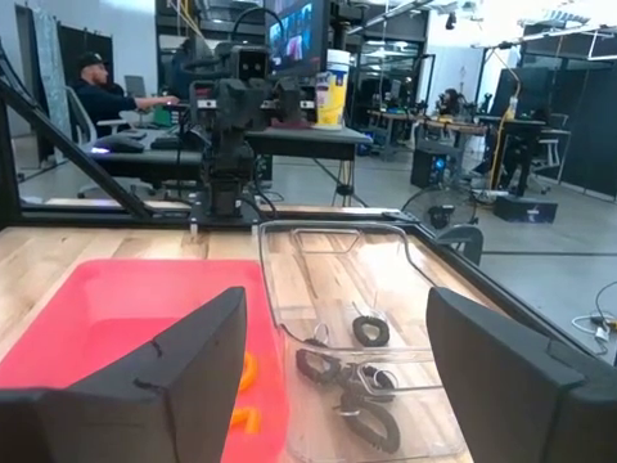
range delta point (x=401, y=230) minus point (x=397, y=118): -4.39 m
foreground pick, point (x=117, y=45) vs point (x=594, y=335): point (x=594, y=335)
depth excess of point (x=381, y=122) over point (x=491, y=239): 1.88 m
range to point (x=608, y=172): 4.62 m
